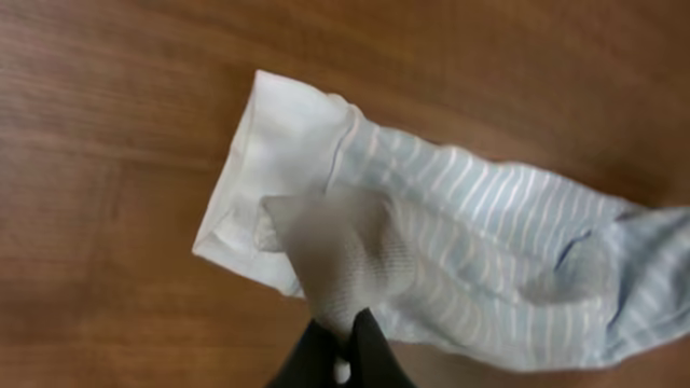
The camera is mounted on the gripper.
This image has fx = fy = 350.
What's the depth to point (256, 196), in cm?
Close to 12.9 cm.
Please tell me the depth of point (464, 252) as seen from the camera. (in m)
Point (464, 252) sits about 0.168 m away.
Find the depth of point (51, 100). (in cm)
Close to 10.2 cm.
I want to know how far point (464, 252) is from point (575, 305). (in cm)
It's about 8.7 cm.
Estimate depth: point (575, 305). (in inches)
7.8 in, roughly.
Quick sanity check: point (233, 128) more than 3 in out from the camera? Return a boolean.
True
